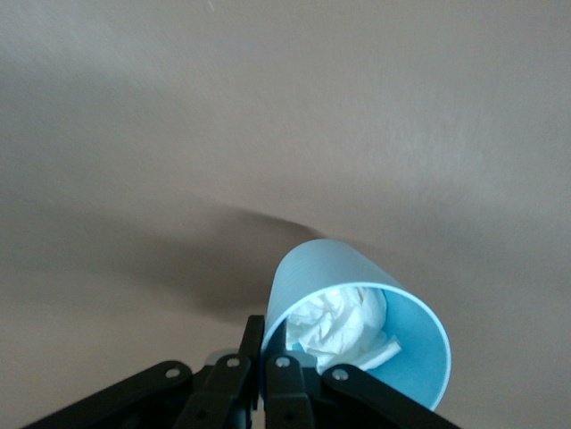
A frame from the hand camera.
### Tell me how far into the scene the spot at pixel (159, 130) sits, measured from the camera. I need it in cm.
20 centimetres, roughly.

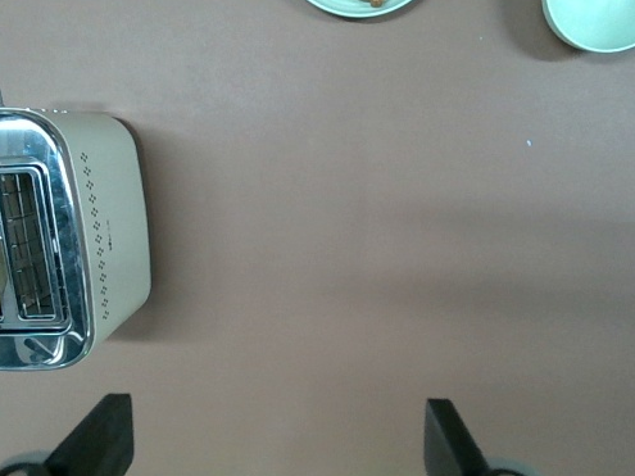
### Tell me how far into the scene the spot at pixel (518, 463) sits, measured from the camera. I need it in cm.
67 centimetres, roughly.

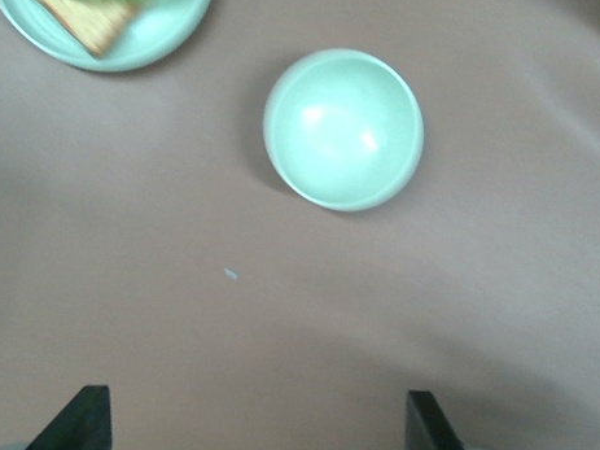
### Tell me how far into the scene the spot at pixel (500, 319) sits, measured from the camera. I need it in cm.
52 centimetres, roughly.

